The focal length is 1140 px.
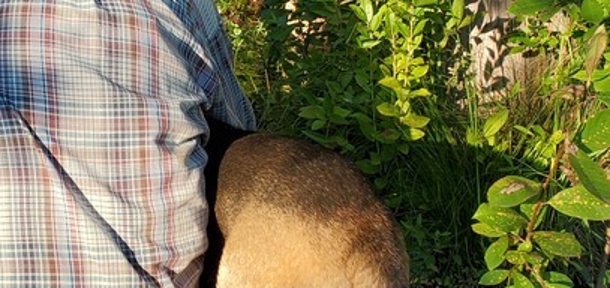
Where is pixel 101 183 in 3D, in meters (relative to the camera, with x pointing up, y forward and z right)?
(-0.09, 2.65, -0.48)

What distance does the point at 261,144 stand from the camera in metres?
2.96

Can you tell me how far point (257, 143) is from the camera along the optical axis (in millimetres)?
2968

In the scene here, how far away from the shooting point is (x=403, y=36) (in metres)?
4.33

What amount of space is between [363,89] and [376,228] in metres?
1.73

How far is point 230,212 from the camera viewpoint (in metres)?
2.87

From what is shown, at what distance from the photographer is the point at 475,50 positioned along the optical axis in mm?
5118

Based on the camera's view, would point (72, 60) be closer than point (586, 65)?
Yes

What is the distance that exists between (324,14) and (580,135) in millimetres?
1665

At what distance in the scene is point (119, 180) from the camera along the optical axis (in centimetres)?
266

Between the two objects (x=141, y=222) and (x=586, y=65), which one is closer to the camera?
(x=141, y=222)

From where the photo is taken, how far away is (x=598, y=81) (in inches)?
133

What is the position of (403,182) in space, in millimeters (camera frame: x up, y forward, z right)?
(-155, 4729, 397)

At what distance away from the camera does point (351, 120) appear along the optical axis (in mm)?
4652

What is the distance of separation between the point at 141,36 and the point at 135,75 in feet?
0.34

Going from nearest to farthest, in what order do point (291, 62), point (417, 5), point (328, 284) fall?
point (328, 284)
point (417, 5)
point (291, 62)

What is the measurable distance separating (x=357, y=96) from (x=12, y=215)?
208 centimetres

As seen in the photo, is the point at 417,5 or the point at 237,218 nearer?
the point at 237,218

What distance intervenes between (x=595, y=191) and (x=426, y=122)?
4.56 ft

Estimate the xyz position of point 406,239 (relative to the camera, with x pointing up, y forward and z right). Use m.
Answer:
(-0.37, 4.58, 0.40)

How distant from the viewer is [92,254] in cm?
262

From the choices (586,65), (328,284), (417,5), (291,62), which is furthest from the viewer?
(291,62)

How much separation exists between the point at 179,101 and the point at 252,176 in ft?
0.86
